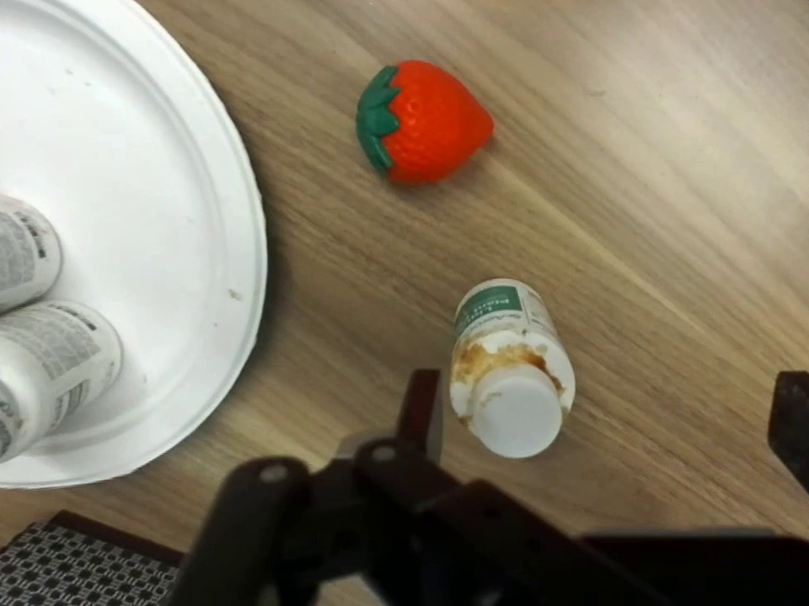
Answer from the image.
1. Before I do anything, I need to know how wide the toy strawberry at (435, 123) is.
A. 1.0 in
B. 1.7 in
B. 1.7 in
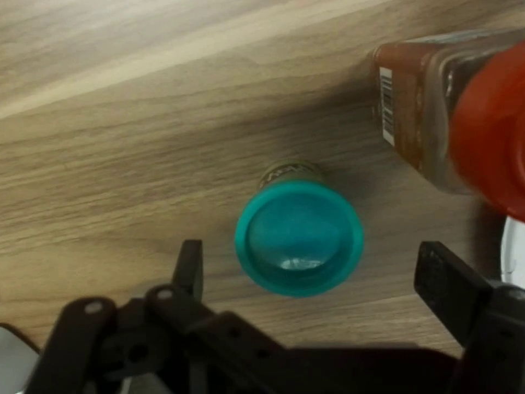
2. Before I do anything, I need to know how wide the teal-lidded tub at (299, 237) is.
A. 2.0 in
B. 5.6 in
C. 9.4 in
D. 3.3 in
A. 2.0 in
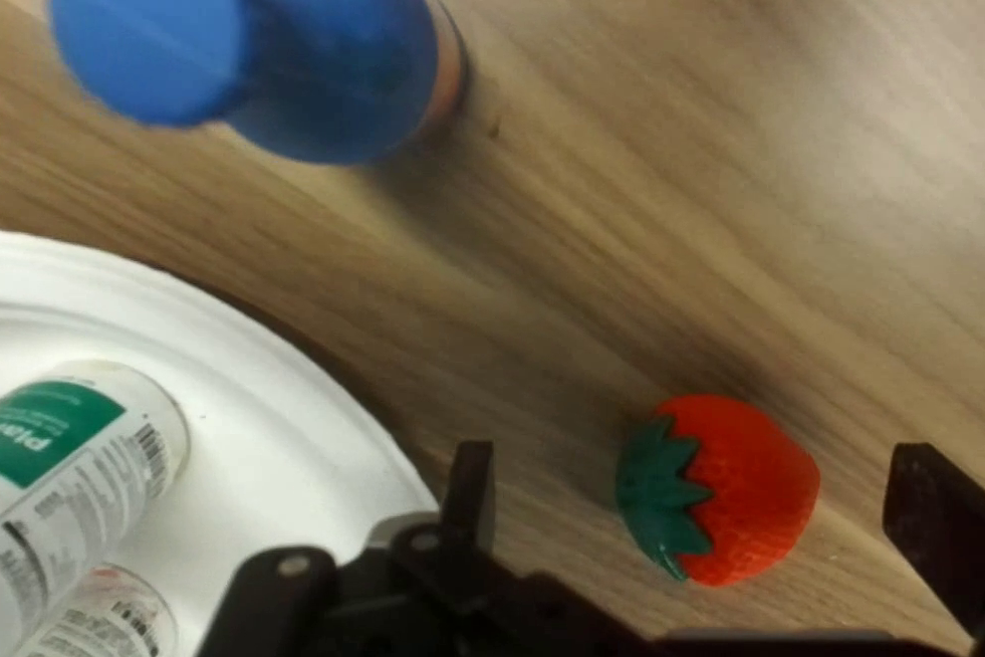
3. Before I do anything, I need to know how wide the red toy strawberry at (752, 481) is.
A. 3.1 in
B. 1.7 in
B. 1.7 in
